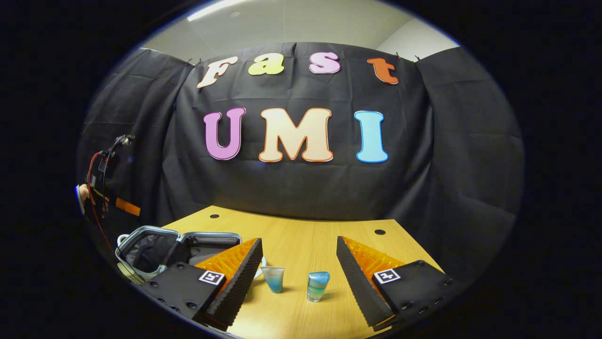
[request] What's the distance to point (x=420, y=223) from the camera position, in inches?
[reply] about 27.6 in
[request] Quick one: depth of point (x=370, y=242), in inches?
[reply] about 20.6 in
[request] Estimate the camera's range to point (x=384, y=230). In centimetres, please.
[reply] about 61.1 cm
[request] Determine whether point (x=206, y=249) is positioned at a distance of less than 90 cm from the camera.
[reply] yes
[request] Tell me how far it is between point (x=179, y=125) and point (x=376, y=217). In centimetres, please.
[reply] about 149.3 cm
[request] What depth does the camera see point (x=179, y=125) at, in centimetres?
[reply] about 81.2 cm
